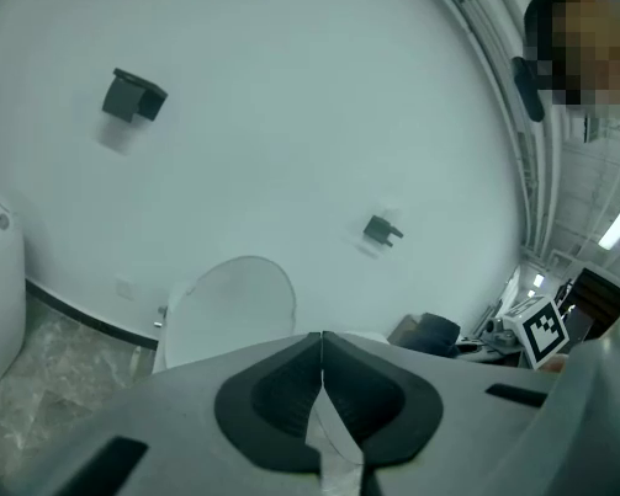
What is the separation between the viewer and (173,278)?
26.38 inches

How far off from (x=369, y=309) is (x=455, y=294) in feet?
4.202

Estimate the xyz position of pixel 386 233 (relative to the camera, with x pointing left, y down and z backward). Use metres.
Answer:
(-0.385, -0.074, -0.898)

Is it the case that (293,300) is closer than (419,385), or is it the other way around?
(419,385)

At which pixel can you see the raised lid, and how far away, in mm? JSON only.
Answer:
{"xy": [229, 308], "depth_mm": 454}

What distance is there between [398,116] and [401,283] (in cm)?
101.7

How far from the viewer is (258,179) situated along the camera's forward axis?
64.5 centimetres

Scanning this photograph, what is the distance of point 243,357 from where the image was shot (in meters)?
0.079

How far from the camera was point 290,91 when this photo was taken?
0.545m

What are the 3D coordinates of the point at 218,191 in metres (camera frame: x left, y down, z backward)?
(0.326, -0.201, -0.614)

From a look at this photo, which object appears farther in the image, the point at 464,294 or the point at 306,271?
the point at 464,294

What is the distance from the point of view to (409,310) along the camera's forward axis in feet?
4.587

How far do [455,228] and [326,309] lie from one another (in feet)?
3.742

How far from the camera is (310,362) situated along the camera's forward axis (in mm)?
93

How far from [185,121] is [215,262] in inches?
20.91

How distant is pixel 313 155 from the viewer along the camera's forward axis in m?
0.675

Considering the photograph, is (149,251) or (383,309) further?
(383,309)

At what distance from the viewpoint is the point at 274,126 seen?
0.584 meters
